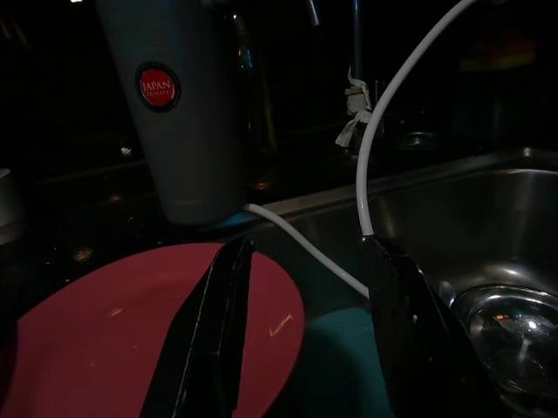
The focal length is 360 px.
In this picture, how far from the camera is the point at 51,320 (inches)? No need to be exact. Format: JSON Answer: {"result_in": 11}
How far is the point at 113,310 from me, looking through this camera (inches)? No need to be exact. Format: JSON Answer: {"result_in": 12}
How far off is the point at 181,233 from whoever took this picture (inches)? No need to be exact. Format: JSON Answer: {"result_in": 17}
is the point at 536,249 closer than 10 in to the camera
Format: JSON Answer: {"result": false}
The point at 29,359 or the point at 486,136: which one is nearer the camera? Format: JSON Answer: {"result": "point at 29,359"}
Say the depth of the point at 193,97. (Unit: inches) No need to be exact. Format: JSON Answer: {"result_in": 14}
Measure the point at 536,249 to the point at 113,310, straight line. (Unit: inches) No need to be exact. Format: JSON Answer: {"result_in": 23}
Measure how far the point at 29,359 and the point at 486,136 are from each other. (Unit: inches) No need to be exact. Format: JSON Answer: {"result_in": 25}
